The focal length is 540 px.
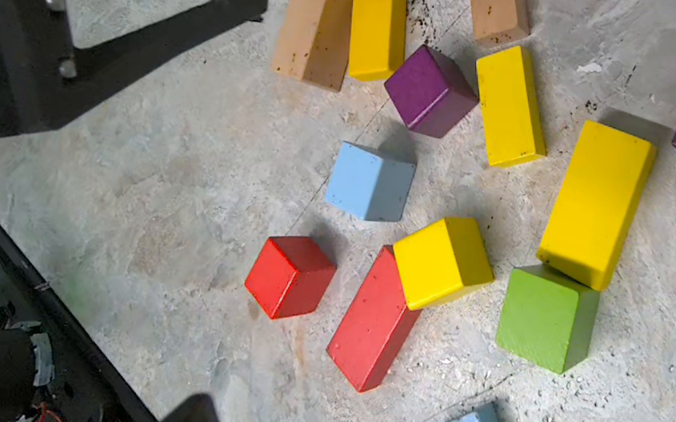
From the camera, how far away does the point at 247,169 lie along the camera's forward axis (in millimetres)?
364

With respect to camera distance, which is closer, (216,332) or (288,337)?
(288,337)

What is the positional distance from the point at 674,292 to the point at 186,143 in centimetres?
32.1

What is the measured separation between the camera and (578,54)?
0.23 m

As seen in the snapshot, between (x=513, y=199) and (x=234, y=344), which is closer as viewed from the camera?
(x=513, y=199)

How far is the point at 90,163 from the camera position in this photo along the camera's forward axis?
1.568 ft

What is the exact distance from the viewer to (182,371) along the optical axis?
0.39 meters

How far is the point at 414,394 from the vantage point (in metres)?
0.28

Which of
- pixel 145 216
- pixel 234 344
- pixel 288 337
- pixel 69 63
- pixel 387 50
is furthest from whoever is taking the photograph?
pixel 145 216

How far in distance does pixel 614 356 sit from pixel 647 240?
4.7 centimetres

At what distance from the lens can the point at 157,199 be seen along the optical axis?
420mm

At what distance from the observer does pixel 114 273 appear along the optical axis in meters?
0.45

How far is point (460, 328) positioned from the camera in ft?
0.86

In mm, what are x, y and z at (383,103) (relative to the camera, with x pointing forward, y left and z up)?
(298, -26, 56)

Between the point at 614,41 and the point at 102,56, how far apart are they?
199 millimetres

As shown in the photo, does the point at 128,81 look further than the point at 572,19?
No

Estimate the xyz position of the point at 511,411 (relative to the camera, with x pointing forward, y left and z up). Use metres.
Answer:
(0.245, -0.078, -0.082)

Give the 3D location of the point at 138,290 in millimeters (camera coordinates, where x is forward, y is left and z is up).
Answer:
(427, 129, -46)

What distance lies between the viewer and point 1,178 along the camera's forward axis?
22.74 inches

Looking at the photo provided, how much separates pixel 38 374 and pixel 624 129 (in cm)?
44.4

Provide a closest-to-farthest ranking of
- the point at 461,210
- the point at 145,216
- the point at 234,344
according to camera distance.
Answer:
the point at 461,210 → the point at 234,344 → the point at 145,216

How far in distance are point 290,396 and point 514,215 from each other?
6.33 inches

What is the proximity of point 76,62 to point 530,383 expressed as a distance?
207 millimetres
